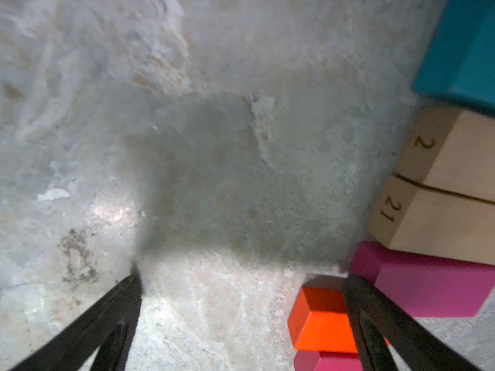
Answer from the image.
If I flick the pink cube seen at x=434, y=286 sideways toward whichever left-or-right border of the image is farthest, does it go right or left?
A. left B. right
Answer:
A
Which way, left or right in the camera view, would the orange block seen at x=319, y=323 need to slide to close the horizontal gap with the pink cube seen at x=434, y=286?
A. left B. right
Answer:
B
